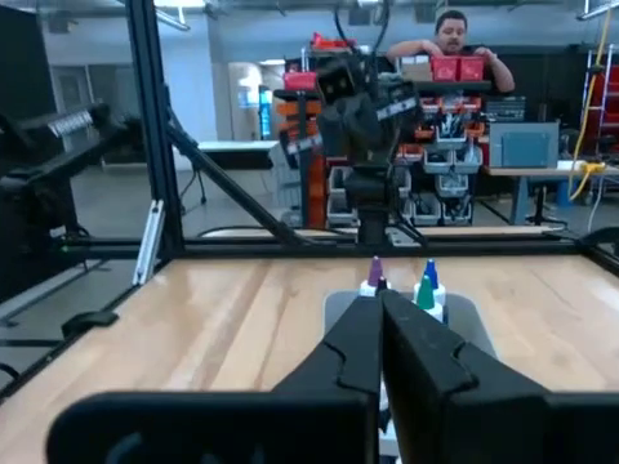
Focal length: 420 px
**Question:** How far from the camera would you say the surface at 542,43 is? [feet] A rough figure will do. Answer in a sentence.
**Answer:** It's about 14 feet away.

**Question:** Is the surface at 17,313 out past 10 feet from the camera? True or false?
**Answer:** False

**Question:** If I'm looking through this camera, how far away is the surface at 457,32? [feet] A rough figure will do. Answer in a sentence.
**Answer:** The camera is 7 feet from the surface at 457,32.

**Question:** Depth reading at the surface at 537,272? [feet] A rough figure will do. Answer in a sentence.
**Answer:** The surface at 537,272 sits about 2 feet away.

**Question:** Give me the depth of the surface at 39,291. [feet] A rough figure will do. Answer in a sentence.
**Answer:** It's 9 feet away.

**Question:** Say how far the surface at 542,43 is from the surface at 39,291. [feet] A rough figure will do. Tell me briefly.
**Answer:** Straight line: 16 feet.

